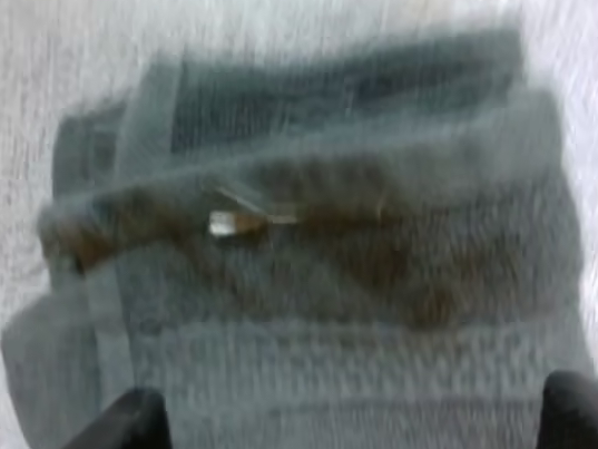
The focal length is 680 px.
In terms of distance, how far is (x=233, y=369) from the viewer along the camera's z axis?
18.9cm

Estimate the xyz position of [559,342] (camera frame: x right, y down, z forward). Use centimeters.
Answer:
(6.8, 3.1, 17.6)

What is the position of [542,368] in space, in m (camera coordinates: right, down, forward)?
(0.064, 0.038, 0.177)

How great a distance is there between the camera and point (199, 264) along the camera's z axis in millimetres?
186

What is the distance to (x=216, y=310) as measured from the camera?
188mm

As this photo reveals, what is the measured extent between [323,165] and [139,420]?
96mm

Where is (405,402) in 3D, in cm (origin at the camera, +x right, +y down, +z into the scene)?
(3.0, 5.0, 18.8)

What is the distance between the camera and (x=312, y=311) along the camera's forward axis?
0.187 meters

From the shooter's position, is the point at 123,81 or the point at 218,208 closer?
the point at 218,208

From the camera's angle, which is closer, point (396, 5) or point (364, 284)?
point (364, 284)

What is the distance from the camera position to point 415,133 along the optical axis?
16.7 centimetres

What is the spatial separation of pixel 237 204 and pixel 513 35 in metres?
0.116

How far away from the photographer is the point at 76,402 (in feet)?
0.604

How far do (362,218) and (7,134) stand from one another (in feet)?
0.429

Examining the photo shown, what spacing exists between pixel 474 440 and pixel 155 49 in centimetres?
15.7

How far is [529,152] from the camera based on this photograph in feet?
0.532

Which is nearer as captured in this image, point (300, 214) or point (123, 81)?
point (300, 214)

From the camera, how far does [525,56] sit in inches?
9.04

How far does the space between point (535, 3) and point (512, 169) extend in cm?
9.3

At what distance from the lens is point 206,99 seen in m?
0.197

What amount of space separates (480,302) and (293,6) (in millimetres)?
117
